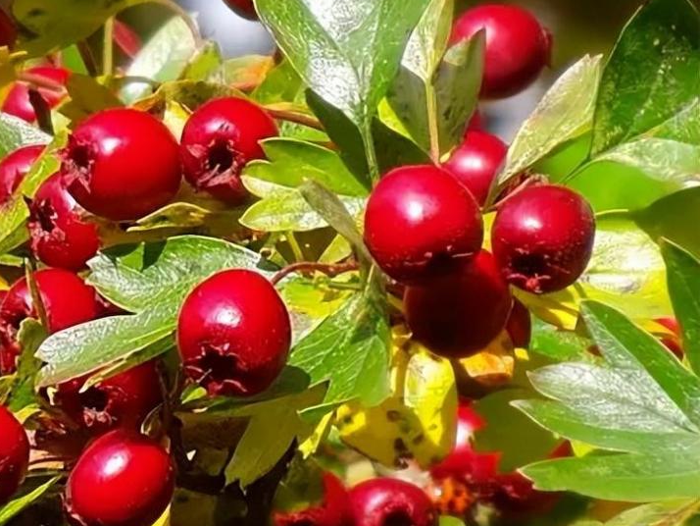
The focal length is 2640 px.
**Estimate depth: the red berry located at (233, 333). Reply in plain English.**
The red berry located at (233, 333) lies at roughly 224 mm from the camera.

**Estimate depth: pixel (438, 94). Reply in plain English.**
Pixel (438, 94) lies at roughly 262 mm from the camera.

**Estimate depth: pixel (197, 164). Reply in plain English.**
Pixel (197, 164) lies at roughly 251 mm from the camera.

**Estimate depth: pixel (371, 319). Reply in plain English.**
Pixel (371, 319) lies at roughly 239 mm from the camera.

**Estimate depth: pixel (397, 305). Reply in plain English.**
Pixel (397, 305) lies at roughly 249 mm from the camera.

